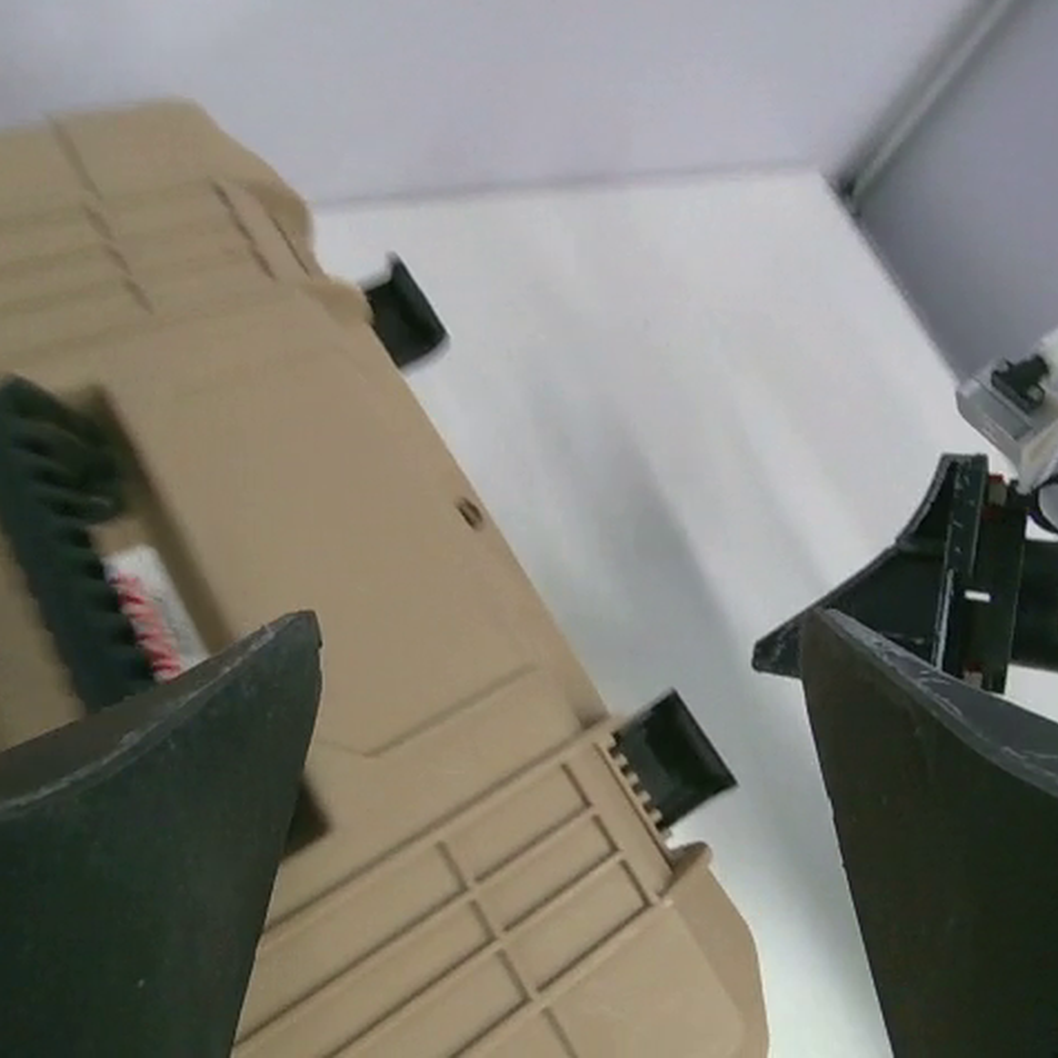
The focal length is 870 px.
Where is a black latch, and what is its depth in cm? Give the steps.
Location: (674, 759)
Endpoints: (643, 715), (700, 805)
Span in pixels = √((700 − 643)² + (805 − 715)²) = 107 px
Physical span ≈ 4.4 cm
Distance from the camera = focal length × physical span ÷ span in pixels = 870 × 4.4 ÷ 107 = 35.8 cm
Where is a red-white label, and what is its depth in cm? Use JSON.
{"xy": [150, 601], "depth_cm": 27.7}
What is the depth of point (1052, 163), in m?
0.733
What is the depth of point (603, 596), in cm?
55.9
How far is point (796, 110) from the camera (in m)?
0.762
